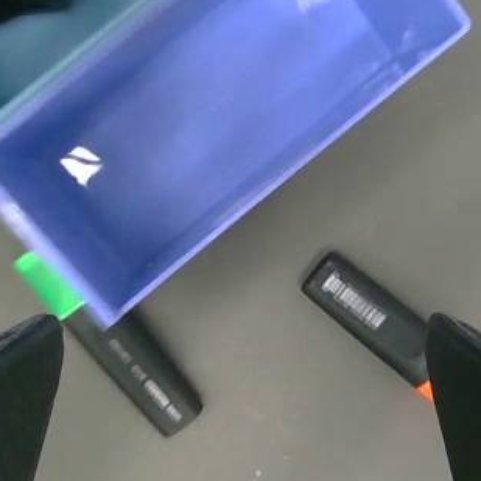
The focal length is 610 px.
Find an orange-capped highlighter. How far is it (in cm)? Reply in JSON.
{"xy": [360, 305], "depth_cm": 28.2}
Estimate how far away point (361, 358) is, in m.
0.298
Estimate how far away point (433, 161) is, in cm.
29.4
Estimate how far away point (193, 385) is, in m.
0.290
